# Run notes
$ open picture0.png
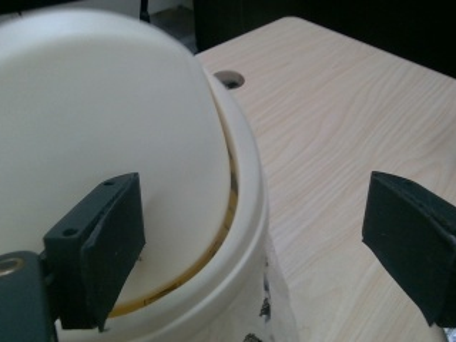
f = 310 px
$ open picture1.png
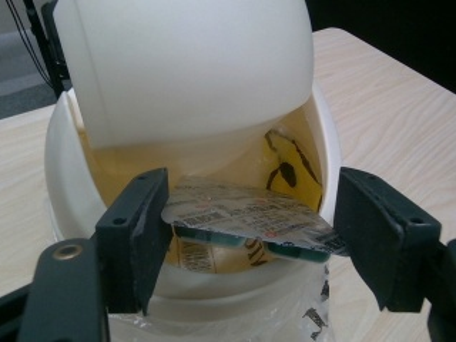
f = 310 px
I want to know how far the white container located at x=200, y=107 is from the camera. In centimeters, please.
approximately 10.0 centimetres
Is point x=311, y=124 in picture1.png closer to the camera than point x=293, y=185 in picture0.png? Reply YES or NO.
YES
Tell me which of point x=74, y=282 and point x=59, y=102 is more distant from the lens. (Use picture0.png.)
point x=59, y=102
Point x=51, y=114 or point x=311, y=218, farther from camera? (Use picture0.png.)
point x=311, y=218
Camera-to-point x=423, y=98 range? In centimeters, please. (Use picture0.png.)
approximately 42.0 centimetres
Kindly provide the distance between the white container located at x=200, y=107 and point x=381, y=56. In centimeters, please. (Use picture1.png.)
approximately 55.1 centimetres
